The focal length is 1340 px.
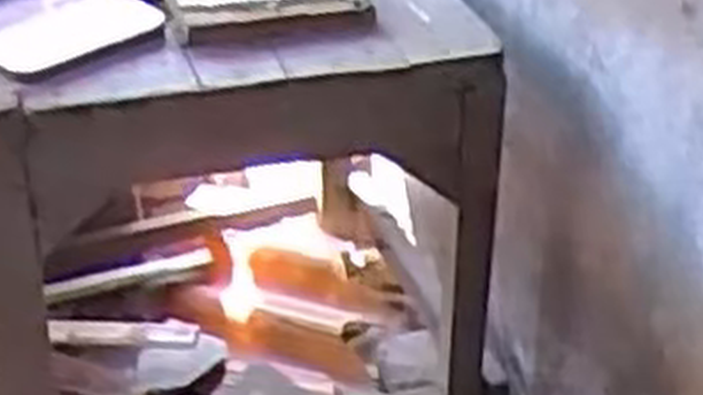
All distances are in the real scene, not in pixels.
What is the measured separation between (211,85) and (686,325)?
1.367 feet

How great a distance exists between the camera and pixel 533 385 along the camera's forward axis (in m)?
1.314

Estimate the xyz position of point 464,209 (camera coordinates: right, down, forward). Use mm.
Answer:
(100, 11, 1188)

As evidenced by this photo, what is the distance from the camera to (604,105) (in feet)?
3.422

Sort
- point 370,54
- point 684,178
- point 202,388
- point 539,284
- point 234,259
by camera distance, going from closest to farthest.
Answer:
1. point 684,178
2. point 370,54
3. point 539,284
4. point 202,388
5. point 234,259

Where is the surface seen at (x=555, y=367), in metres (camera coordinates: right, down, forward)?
(0.193, 0.161, 1.268)

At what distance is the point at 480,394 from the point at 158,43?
1.578ft

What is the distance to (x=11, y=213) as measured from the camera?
109.2 centimetres

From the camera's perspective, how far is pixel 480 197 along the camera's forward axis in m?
1.178

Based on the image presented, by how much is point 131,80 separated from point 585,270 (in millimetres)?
414

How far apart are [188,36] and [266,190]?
1.753 feet

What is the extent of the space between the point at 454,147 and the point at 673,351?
0.237 m

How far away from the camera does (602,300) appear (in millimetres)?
1141

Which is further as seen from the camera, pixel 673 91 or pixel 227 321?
pixel 227 321

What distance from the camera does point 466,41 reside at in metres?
1.116

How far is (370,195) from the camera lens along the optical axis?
5.429ft

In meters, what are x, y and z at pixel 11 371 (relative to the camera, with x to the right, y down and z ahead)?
(-0.295, 0.151, 1.211)

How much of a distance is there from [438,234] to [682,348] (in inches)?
22.08

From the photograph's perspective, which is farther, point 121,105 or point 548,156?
point 548,156

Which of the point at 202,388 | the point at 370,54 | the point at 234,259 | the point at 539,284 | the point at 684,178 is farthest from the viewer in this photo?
the point at 234,259

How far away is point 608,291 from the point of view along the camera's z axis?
1.127 meters

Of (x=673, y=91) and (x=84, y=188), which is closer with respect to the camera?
(x=673, y=91)

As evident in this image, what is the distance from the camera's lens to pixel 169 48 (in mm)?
1123
